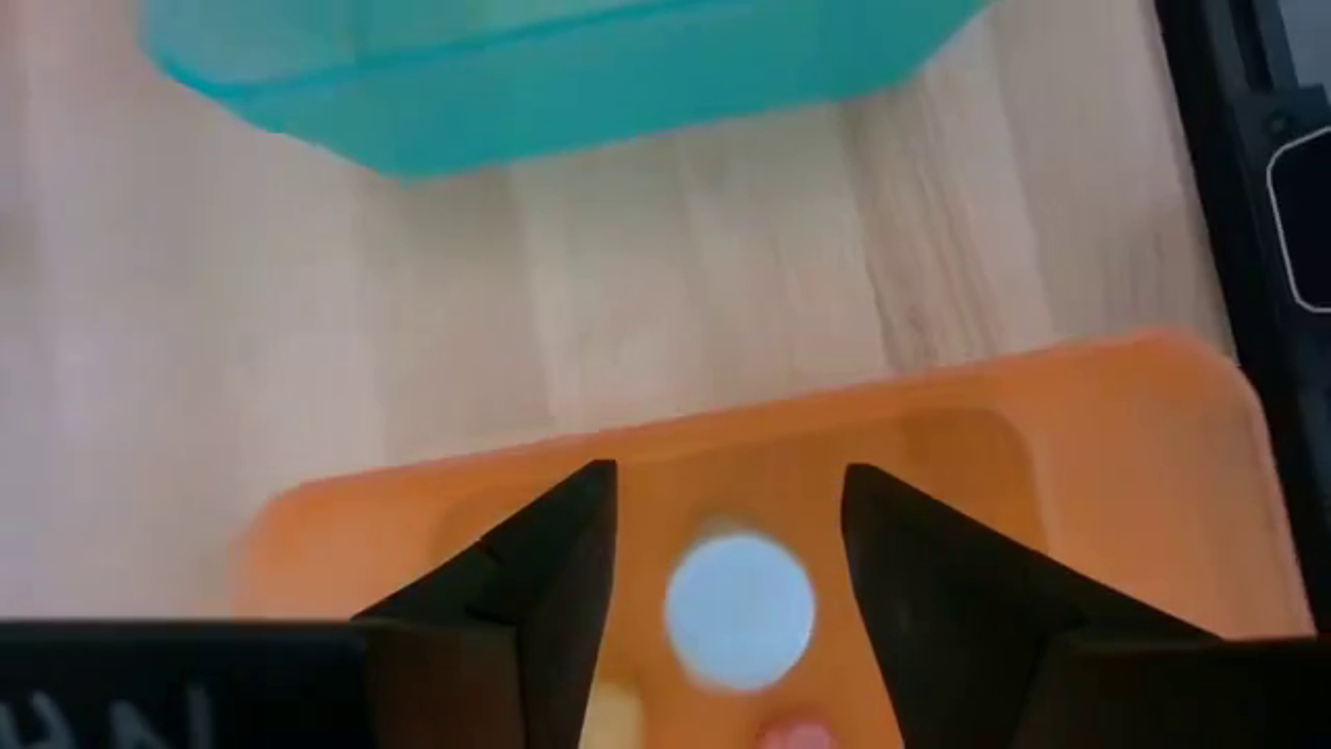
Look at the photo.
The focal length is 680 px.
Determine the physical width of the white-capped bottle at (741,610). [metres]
About 0.03 metres.

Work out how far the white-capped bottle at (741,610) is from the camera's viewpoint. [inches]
About 5 inches.

